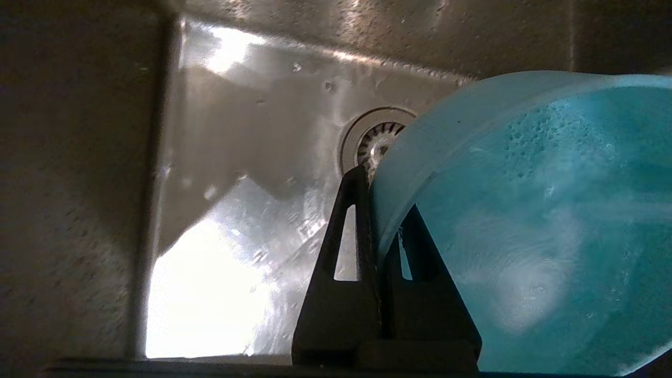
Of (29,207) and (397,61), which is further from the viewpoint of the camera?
(397,61)

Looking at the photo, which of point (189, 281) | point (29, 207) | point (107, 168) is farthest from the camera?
point (189, 281)

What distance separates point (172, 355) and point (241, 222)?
0.145m

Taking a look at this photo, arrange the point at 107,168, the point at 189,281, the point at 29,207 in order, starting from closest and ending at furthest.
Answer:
the point at 29,207
the point at 107,168
the point at 189,281

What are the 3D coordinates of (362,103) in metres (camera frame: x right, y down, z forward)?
(0.027, -0.095, 0.365)

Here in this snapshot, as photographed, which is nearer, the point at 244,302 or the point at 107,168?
the point at 107,168

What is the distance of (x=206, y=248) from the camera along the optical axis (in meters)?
0.333

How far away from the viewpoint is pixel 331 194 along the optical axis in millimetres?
363

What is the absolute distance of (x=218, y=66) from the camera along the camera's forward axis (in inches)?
12.87

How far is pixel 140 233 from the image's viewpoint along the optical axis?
0.306m

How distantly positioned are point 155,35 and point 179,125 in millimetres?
77

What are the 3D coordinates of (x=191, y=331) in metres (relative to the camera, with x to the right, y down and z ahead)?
(-0.143, 0.137, 0.334)

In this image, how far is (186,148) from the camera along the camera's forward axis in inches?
12.78

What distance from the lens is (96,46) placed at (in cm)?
20.7

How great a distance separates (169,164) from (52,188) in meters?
0.142

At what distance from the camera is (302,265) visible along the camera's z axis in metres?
0.356

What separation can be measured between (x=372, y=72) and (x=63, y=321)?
1.092ft

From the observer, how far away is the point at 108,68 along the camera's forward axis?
224 mm

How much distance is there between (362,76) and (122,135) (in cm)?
23.2

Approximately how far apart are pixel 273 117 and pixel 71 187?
0.614 feet

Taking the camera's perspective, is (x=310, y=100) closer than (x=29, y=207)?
No

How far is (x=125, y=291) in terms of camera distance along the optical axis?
0.941 ft

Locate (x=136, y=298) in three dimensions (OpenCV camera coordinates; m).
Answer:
(-0.185, 0.098, 0.313)
